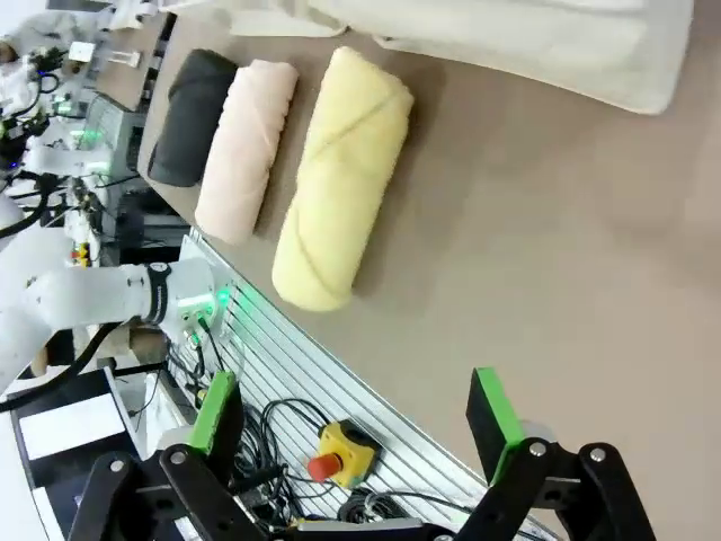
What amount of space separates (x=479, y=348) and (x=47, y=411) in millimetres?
1119

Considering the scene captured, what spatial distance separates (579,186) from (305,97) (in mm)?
309

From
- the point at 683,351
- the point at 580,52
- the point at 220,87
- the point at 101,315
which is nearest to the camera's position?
the point at 580,52

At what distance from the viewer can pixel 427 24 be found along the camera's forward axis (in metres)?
0.246

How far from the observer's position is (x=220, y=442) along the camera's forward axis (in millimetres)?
105

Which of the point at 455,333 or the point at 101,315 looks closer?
the point at 455,333

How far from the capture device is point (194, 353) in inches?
35.48

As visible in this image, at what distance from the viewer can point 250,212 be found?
18.37 inches

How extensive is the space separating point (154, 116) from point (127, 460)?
81.6 cm

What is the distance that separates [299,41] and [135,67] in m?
1.347

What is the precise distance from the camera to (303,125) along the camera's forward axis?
433 millimetres

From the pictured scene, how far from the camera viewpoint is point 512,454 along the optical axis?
95mm

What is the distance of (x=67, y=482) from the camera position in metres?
0.731

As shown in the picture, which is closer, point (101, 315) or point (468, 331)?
point (468, 331)

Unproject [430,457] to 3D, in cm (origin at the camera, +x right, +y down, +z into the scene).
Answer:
(9.6, 24.4, 52.3)

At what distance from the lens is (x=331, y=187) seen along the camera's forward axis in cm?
32.2

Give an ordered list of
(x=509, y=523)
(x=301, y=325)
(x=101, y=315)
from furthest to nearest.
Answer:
(x=101, y=315) → (x=301, y=325) → (x=509, y=523)

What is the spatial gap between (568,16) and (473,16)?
67 millimetres

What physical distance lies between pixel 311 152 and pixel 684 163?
0.283m

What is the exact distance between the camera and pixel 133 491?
0.081 meters

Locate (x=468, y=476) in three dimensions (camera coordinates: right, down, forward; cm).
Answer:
(14.1, 25.9, 48.7)

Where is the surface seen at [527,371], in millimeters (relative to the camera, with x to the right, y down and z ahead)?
(127, 70, 291)

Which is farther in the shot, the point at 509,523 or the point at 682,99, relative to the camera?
the point at 682,99
